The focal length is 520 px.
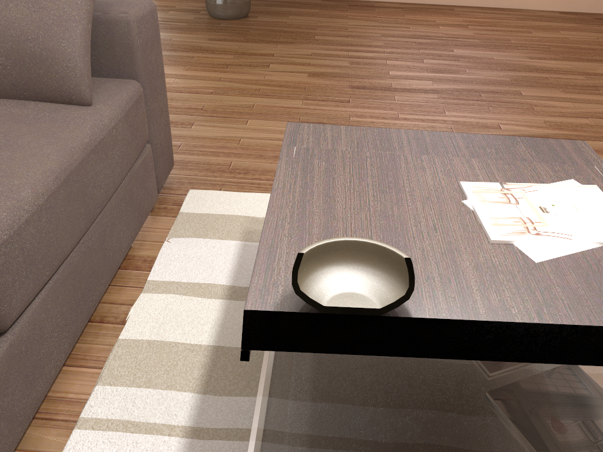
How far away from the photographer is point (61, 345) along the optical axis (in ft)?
4.48

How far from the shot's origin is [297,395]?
3.54 feet

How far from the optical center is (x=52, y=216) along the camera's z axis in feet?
4.13

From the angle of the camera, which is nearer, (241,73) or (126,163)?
(126,163)

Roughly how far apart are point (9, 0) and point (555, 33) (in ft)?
15.8

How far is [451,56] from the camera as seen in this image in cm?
413

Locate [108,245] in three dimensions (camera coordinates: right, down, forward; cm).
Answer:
(-60, 6, 162)

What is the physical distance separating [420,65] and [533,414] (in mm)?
3282

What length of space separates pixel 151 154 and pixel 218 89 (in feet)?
4.83

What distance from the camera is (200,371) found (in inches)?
57.1

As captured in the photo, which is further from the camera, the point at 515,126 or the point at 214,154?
the point at 515,126

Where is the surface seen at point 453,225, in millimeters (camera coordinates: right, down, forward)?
(321, -2, 1101)

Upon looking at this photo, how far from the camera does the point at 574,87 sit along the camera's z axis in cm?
360

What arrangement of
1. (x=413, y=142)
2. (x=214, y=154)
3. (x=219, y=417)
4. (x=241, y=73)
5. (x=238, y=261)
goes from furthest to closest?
(x=241, y=73) > (x=214, y=154) > (x=238, y=261) > (x=413, y=142) > (x=219, y=417)

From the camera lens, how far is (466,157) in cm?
137

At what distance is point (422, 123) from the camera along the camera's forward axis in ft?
9.77

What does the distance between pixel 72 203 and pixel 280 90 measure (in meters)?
2.19

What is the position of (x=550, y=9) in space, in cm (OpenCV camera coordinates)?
(274, -239, 574)

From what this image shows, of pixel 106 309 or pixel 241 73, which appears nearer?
pixel 106 309

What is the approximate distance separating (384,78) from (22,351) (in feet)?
9.89

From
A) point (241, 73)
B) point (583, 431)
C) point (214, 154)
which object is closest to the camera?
point (583, 431)

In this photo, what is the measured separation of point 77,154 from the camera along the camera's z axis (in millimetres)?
1374

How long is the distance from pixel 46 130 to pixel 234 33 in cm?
335
